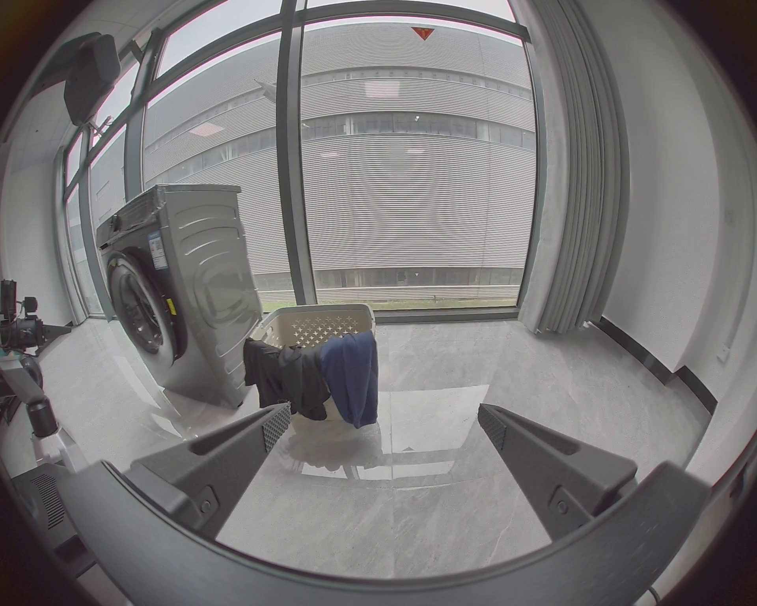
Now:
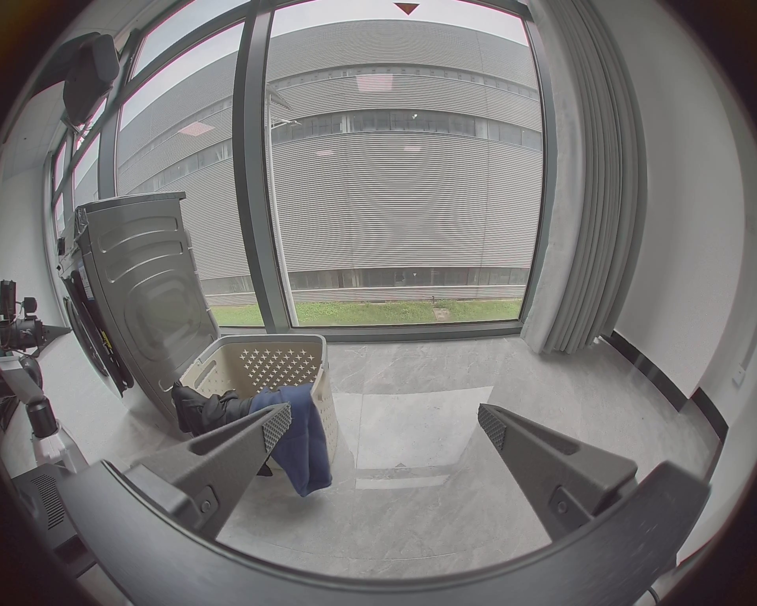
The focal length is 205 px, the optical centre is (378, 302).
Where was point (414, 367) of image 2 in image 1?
[429, 341]
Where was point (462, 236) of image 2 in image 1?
[467, 233]
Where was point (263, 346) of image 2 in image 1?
[314, 315]
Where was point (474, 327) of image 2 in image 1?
[478, 311]
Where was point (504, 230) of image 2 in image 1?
[502, 228]
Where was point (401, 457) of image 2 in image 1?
[426, 405]
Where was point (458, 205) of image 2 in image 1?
[464, 207]
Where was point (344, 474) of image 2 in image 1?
[381, 420]
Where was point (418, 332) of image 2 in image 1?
[430, 315]
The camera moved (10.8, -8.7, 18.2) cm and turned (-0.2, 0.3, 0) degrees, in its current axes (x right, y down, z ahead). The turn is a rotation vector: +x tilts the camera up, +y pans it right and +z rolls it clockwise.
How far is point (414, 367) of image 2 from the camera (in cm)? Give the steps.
Match in image 1: (429, 341)
Lens distortion: small
Corrected for the turn = (429, 341) rotated by (0.2, -0.3, 0) degrees = (428, 340)
Shift in y = 340 - 367 = -27 px
Pixels from centre = 340 - 302 = 38 px
Depth = (focal length · move down - pixels from centre · move ahead) / shift = (205 · (-8.7) - 38 · 18.2) / (-27) = (-1783.5 - 691.6) / (-27) = -2475.1 / (-27) = 91.7 cm
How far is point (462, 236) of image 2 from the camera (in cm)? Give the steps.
Match in image 1: (467, 233)
Lens distortion: small
Corrected for the turn = (467, 233) rotated by (0.2, -0.3, 0) degrees = (466, 232)
Shift in x = 466 - 462 = 4 px, too small to triangulate
Depth ≈ 96.1 cm
